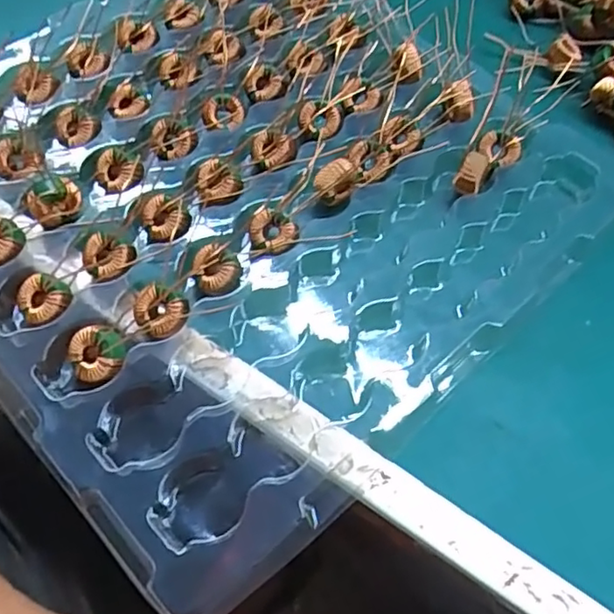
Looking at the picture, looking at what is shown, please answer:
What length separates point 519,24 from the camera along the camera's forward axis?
39.2 cm

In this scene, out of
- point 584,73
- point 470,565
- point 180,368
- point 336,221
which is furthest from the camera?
point 584,73

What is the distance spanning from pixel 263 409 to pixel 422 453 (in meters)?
0.067

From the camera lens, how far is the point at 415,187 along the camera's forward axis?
0.310 m

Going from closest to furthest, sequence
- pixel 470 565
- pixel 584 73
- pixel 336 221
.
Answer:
pixel 470 565 → pixel 336 221 → pixel 584 73

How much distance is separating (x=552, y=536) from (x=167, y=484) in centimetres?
15.2

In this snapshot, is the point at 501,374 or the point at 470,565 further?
the point at 501,374

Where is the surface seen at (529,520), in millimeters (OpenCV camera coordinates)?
(89, 85, 248)

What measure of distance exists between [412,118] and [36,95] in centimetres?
19.3

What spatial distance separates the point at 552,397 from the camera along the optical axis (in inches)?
10.79

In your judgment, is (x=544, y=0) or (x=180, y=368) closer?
(x=180, y=368)

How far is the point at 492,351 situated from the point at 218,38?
8.84 inches

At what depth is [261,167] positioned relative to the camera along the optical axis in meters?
0.304

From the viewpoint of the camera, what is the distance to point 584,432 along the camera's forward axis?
27.0 centimetres

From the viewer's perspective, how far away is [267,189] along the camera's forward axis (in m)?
0.296

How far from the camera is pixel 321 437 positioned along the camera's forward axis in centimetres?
25.1

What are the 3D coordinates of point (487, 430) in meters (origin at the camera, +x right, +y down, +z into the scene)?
(0.076, 0.052, 0.262)

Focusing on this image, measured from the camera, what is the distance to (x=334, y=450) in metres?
0.249

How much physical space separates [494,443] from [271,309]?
4.36 inches

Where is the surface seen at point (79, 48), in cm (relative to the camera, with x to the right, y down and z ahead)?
(-12.0, -13.7, 32.9)

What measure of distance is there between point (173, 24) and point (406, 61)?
0.134m

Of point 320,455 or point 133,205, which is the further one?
point 133,205

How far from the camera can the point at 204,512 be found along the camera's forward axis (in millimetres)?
234
